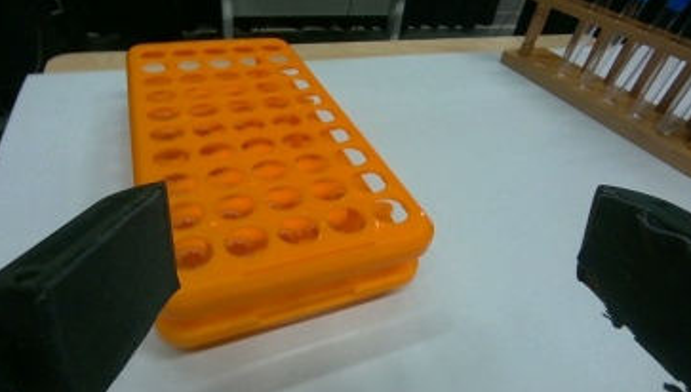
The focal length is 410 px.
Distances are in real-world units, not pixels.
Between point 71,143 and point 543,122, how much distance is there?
0.396m

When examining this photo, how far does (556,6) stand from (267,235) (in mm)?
411

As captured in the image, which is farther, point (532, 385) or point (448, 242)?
point (448, 242)

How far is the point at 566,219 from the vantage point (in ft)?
0.929

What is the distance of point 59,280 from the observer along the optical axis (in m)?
0.054

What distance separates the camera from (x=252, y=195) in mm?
193

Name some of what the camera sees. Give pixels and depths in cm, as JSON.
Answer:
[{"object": "orange rack", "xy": [257, 174], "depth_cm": 21.0}]

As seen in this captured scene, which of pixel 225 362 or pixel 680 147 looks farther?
pixel 680 147

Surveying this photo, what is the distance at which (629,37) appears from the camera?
0.368 meters

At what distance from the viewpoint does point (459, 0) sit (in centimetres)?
247.0

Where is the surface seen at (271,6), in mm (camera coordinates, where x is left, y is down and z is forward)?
(310, -789, 1687)

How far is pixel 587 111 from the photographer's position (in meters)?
0.413

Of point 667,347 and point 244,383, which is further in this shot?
point 244,383

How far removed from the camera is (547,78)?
1.467ft

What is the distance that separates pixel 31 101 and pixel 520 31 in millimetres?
1630

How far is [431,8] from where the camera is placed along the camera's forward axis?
243.0 cm

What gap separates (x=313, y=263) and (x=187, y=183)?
0.077m

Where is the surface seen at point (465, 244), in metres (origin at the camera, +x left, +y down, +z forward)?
(-0.073, 0.029, 0.254)
